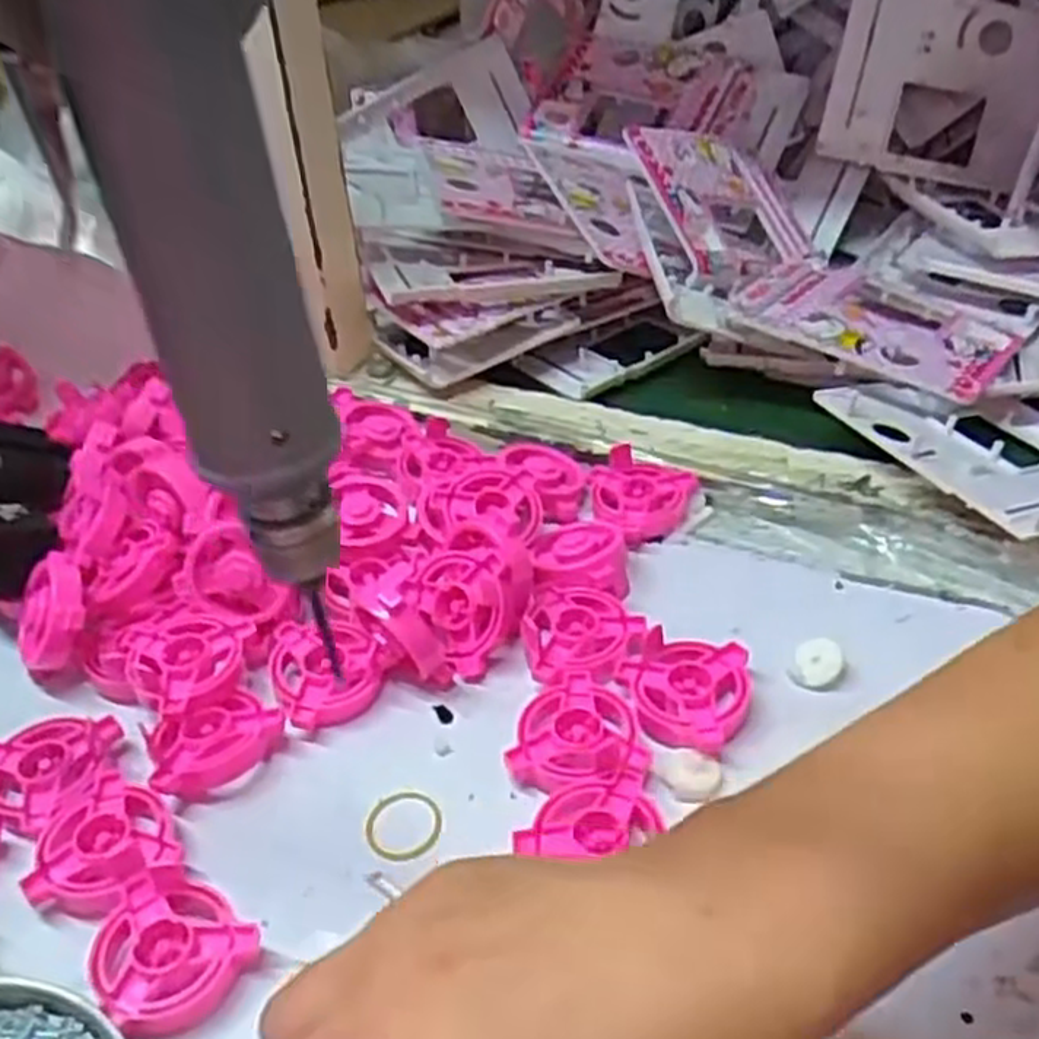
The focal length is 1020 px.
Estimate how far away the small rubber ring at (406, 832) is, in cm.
39.1
